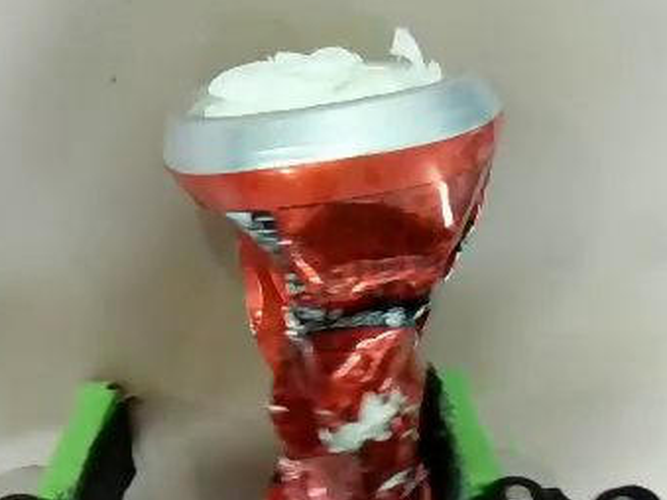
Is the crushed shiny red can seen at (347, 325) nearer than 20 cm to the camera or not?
Yep.
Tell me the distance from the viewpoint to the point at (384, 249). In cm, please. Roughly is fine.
10
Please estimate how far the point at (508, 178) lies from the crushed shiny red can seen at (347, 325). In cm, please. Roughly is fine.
6
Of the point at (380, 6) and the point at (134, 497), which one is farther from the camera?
point at (134, 497)
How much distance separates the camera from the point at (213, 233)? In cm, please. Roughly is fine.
14
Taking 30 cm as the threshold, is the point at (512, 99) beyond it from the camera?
Nope.
